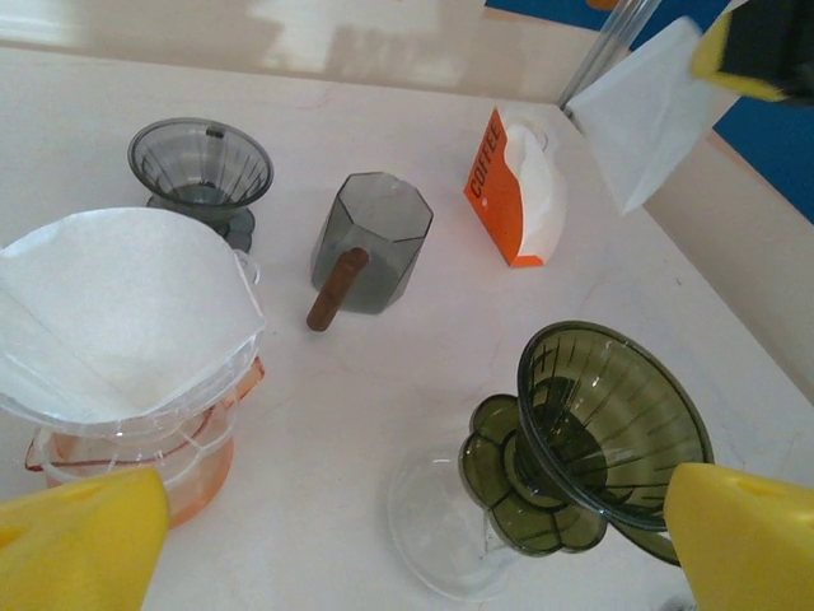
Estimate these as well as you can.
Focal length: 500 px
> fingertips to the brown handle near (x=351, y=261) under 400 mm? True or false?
true
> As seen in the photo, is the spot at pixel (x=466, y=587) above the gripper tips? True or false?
false
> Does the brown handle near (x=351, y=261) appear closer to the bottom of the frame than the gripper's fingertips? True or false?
false
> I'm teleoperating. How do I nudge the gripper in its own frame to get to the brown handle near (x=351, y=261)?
left by 44 mm, down by 57 mm and forward by 271 mm
